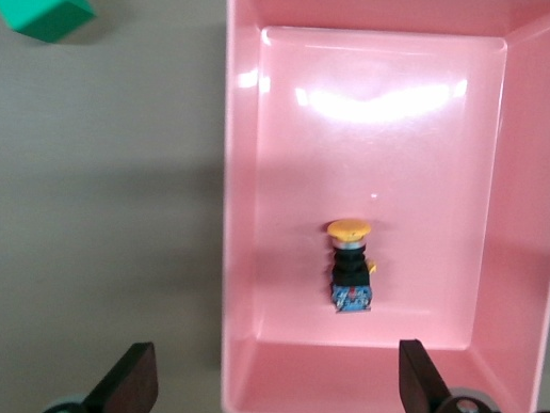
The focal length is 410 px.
(1) Distance from the end of the fingers to the tray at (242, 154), please.
Solution: Around 18.4 cm to the tray.
(2) Which direction and how far sideways to align the fingertips with the button?
Solution: For the button: 5.3 cm to the right.
(3) In the direction the fingers point, how far is the button ahead of the jaws?
Solution: Looks like 20.2 cm.
